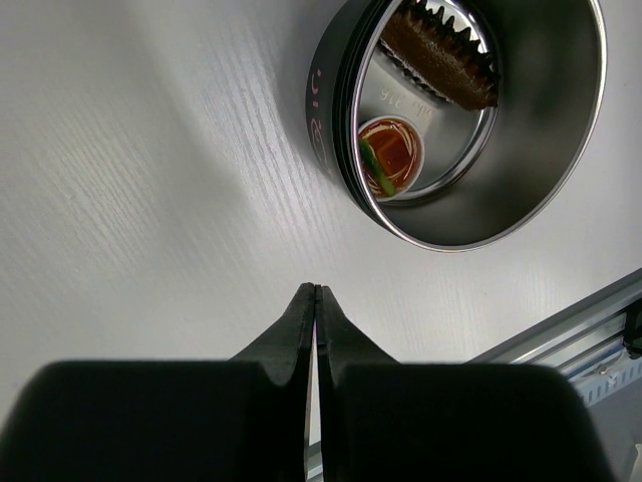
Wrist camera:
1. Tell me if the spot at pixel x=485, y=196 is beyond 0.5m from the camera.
Nope.
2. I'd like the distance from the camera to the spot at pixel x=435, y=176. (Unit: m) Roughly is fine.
0.23m.
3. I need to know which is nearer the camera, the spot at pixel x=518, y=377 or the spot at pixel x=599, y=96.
The spot at pixel x=518, y=377.
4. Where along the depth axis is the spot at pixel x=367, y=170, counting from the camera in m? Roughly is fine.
0.19m.
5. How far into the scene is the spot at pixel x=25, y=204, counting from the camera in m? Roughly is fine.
0.17m.
